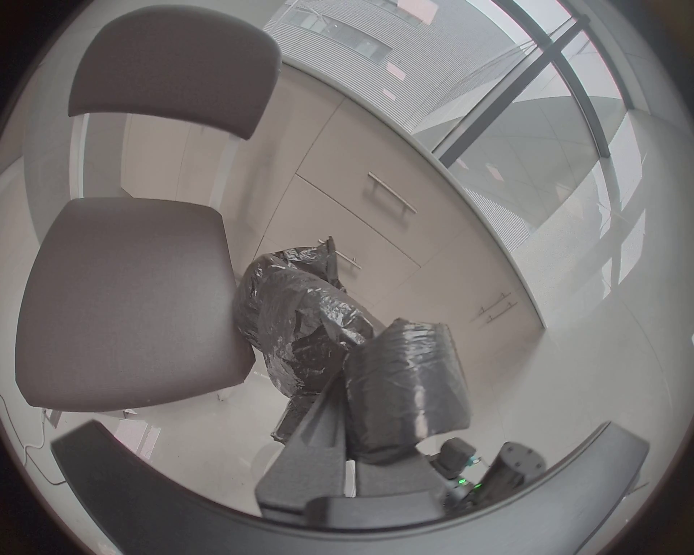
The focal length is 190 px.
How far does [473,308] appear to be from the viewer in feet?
2.068

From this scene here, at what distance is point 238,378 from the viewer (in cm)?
20.4

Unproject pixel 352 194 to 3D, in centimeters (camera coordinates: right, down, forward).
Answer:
(1.5, -21.3, 45.1)

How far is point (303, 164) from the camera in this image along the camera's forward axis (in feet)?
1.363

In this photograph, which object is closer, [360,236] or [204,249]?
[204,249]

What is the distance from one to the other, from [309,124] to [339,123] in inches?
2.78

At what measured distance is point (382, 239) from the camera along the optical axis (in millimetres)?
518

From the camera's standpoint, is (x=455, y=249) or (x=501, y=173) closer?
(x=455, y=249)

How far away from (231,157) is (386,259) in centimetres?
47.6

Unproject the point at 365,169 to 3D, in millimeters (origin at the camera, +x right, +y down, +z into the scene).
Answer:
(46, -261, 408)

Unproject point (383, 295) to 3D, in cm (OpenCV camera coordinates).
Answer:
(12.9, 5.9, 64.7)

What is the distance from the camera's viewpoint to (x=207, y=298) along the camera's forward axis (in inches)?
9.12

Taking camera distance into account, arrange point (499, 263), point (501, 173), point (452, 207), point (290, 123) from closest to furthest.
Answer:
point (290, 123), point (452, 207), point (499, 263), point (501, 173)

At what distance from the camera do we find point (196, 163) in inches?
16.37

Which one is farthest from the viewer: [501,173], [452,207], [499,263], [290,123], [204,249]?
[501,173]

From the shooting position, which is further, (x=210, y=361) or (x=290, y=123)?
(x=290, y=123)

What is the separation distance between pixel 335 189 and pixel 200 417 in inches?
29.82

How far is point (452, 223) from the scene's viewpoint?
0.457 m

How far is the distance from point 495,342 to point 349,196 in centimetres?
93.8

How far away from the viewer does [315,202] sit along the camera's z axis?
47.5 cm

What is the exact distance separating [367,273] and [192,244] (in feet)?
1.551

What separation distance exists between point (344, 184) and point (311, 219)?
0.449ft

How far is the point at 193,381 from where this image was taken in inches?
6.29
